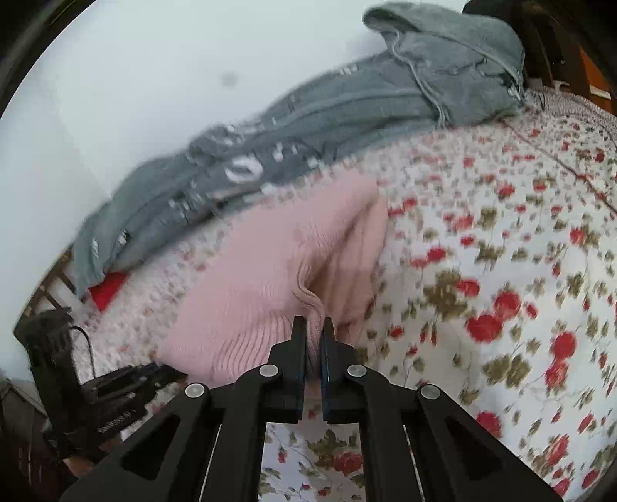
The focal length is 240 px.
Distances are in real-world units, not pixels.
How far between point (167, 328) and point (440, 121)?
0.64 meters

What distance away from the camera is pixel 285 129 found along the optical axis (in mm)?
469

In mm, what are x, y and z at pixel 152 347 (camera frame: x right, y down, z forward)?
(-252, 132, 293)

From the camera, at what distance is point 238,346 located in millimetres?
133

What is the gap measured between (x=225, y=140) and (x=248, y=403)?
2.176 ft

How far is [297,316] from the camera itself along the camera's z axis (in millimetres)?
120

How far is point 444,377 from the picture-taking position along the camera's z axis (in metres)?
0.11

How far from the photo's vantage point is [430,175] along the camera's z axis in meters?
0.28

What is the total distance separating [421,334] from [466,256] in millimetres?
75

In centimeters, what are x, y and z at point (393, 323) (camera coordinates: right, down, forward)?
(5.2, 3.9, 14.6)

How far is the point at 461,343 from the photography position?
0.11m

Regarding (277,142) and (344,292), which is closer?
(344,292)

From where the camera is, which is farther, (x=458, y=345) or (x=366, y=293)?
(x=366, y=293)

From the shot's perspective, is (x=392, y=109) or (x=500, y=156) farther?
(x=392, y=109)

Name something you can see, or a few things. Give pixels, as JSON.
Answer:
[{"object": "knit", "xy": [278, 270]}]

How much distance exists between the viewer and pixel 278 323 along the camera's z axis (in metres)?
0.13

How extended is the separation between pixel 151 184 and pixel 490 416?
2.843 feet

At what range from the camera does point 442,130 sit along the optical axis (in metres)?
0.38
